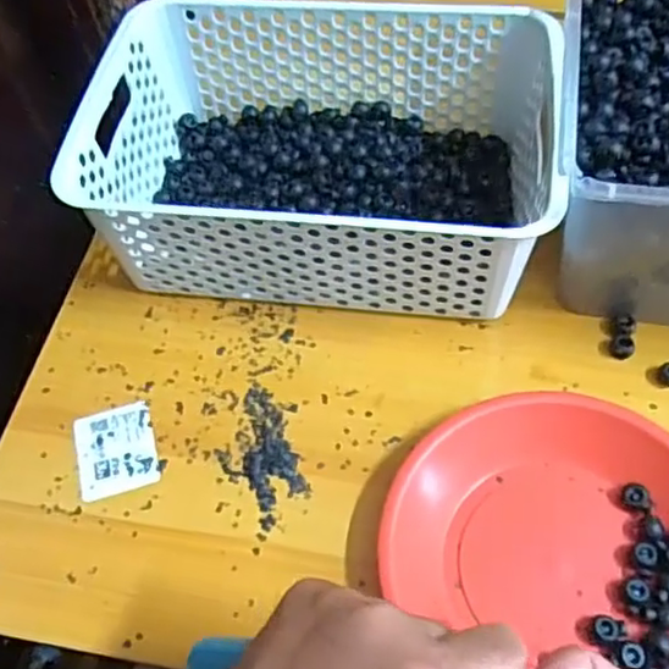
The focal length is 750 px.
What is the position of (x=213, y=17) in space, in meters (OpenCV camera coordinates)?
(-0.090, -0.236, 0.558)

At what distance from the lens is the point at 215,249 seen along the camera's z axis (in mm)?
483

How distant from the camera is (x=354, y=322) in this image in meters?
0.52

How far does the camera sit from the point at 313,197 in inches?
21.62

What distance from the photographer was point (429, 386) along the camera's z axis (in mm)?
496

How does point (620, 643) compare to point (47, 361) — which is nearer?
point (620, 643)

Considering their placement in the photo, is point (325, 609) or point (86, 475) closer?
point (325, 609)

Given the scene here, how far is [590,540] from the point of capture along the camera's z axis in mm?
432

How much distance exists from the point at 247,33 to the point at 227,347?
240mm

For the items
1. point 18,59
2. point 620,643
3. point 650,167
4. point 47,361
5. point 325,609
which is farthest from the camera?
point 18,59

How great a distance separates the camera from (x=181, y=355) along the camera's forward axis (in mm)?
517

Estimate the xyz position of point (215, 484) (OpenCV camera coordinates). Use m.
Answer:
(-0.074, 0.093, 0.465)

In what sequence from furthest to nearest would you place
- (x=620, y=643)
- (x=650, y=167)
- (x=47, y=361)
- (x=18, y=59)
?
(x=18, y=59)
(x=47, y=361)
(x=650, y=167)
(x=620, y=643)

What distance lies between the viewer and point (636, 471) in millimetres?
439

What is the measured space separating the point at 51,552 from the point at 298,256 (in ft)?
0.76

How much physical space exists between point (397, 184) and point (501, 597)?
0.29 m

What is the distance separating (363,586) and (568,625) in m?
0.11

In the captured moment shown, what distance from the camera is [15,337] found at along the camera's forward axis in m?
0.62

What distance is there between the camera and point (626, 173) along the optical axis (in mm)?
454

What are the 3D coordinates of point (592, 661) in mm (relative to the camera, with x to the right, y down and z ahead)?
(101, 127, 294)

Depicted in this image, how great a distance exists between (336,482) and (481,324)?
14.9 centimetres

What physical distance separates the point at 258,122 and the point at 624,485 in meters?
0.38

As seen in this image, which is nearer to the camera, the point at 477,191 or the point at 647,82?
the point at 647,82
